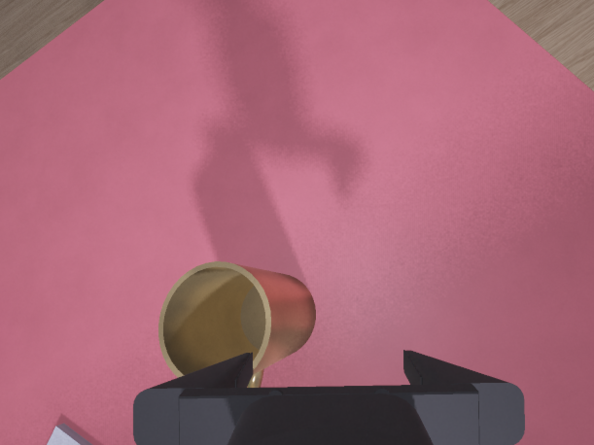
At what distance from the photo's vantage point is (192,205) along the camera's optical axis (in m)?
0.32

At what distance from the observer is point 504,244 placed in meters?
0.23

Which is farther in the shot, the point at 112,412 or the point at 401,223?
the point at 112,412

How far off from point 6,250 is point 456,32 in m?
0.49

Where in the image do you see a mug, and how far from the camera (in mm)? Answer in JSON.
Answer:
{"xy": [233, 318], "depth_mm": 262}

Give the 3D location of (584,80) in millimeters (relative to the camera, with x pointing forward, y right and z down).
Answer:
(973, 938, -462)

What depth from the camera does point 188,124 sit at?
33.9cm

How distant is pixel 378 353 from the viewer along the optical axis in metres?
0.24

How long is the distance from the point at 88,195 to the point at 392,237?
307mm

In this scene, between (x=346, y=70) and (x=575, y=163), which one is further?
(x=346, y=70)

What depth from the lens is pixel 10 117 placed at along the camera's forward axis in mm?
417

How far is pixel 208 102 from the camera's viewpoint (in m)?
0.34

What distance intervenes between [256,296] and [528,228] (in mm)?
217

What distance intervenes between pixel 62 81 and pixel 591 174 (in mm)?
536

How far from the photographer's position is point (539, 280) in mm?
216

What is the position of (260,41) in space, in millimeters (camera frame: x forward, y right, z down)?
(336, -35, -184)

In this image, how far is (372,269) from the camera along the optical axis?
0.25 metres
